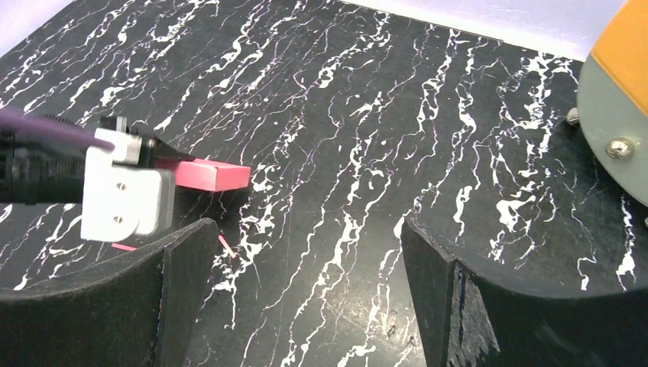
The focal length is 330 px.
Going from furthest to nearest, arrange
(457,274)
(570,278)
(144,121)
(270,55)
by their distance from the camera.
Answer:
(270,55), (144,121), (570,278), (457,274)

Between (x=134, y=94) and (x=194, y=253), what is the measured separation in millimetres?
503

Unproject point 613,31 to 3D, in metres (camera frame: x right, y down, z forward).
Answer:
(0.296, -0.159, 0.337)

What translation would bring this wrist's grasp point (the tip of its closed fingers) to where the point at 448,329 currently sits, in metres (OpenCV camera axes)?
(0.044, 0.024, -0.054)

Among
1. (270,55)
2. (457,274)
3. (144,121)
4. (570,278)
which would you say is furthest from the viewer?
(270,55)

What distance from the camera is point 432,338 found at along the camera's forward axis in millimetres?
109

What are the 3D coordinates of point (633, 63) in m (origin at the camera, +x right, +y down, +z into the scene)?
(0.304, -0.122, 0.323)

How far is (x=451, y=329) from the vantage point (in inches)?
3.67

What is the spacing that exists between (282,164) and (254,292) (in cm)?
16.6

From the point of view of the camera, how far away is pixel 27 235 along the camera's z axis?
41.9 cm

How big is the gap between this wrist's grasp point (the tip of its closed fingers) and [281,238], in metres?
0.25

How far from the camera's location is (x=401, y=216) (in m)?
0.40

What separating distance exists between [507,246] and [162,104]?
51.4cm

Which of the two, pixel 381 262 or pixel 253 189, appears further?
pixel 253 189

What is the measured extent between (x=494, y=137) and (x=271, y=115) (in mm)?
308

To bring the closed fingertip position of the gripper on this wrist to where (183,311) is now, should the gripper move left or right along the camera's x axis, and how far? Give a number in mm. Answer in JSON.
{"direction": "left", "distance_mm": 40}

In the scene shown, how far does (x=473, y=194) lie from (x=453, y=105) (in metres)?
0.14

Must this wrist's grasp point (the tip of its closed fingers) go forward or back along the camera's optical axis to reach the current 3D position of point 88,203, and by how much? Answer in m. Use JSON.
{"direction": "forward", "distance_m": 0.045}

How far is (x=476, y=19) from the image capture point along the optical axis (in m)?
0.53

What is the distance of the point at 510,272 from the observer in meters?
0.08

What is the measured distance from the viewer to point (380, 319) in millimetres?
344

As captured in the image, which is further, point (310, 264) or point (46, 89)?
point (46, 89)

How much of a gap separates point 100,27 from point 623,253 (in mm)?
868

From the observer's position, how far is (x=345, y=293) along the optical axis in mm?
359

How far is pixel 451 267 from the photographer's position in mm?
93

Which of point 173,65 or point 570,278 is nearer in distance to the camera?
point 570,278

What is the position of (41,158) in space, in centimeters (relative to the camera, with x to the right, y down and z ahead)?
(-19.7, -2.0, 22.8)
